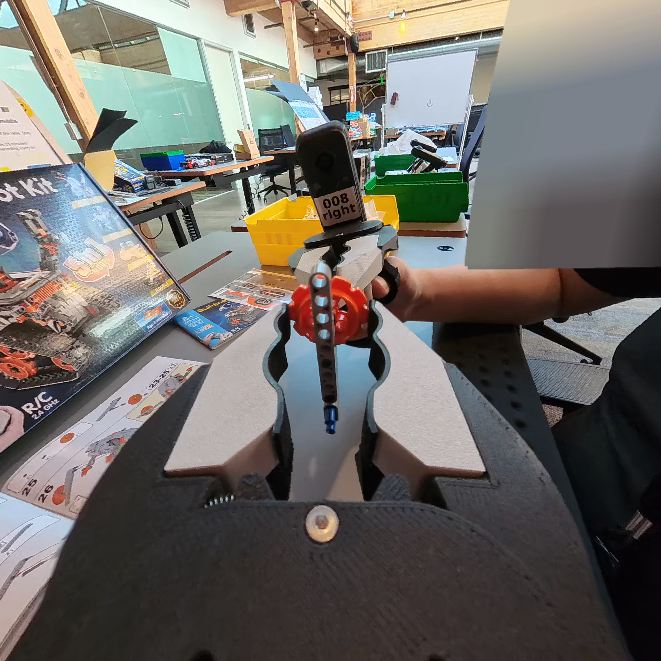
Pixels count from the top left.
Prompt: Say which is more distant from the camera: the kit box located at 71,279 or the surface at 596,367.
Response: the surface at 596,367

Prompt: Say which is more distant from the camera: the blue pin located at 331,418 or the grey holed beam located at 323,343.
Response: the blue pin

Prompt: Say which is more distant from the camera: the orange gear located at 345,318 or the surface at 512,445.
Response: the orange gear located at 345,318

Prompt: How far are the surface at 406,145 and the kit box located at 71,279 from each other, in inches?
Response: 70.3 inches

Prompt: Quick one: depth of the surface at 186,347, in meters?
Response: 0.397 meters

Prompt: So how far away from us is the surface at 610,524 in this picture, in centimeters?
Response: 18.4 centimeters

